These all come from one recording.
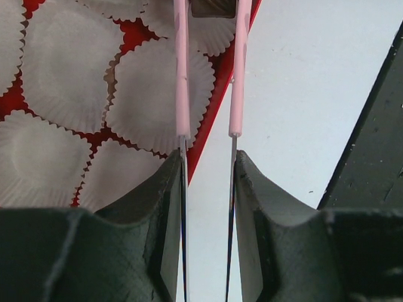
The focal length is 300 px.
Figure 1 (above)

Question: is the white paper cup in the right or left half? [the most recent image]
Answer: left

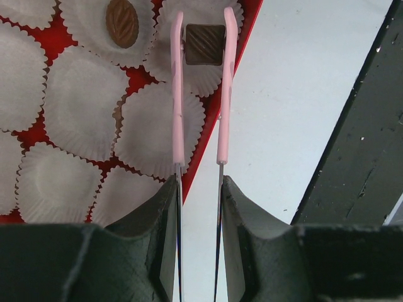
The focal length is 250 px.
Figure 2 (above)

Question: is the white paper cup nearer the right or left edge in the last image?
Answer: left

